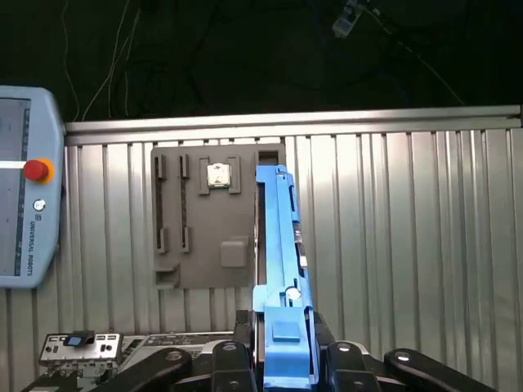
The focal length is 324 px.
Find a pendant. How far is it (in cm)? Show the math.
Pixel: (19, 188)
Opposite edges: (32, 88), (32, 288)
Apparent span = 288 - 88 = 200 px
Real span ≈ 29.4 cm
Distance = focal length * real span / apparent span = 324 * 29.4 / 200 = 47.6 cm
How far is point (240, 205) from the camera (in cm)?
49.8
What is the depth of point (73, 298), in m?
0.501
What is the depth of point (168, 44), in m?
1.350
